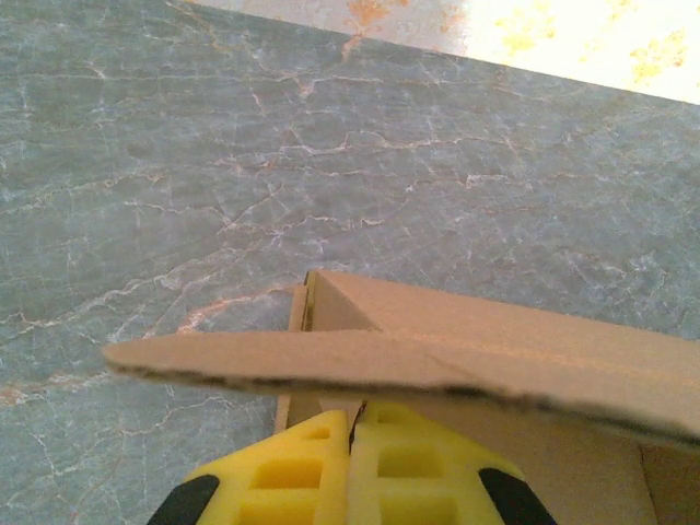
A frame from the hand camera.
Q: Say which is more distant from the camera: the spot at (50,170) or the spot at (47,42).
(1) the spot at (47,42)
(2) the spot at (50,170)
A: 1
Q: the depth at the spot at (678,220)?
(1) 13.7 inches
(2) 23.7 inches
A: 1
Q: Compute the depth of the spot at (247,312) in camera coordinates.
(1) 8.7 inches
(2) 29.8 inches
(3) 16.1 inches
A: 1
Q: Camera-to-spot at (669,98) range?
(1) 49.3 inches
(2) 29.5 inches
(3) 10.6 inches
(4) 17.7 inches
A: 4
Q: How far does the spot at (48,273) lie from the point of view of this shot?
(1) 8.2 inches
(2) 15.3 inches
(3) 4.4 inches
(4) 2.3 inches
A: 1
